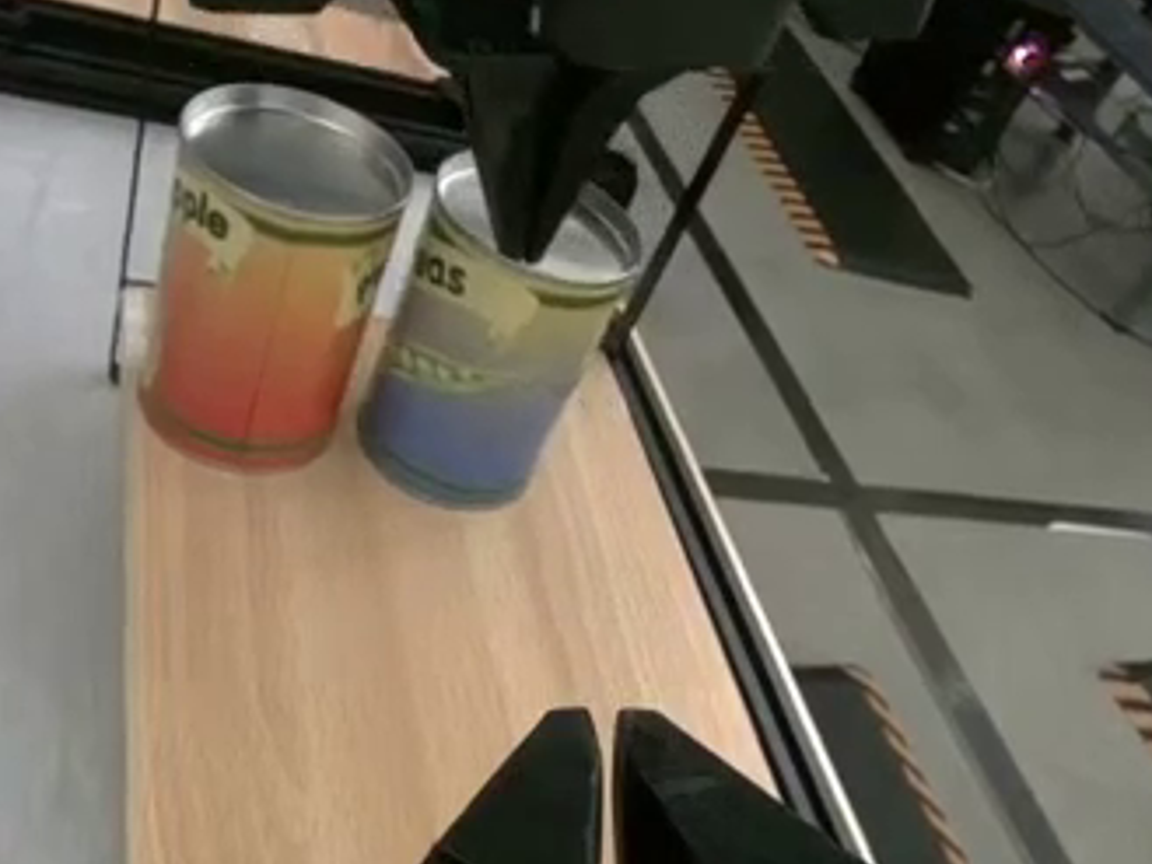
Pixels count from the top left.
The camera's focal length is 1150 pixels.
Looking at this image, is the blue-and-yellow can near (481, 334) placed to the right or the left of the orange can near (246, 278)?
right
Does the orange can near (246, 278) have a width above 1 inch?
yes
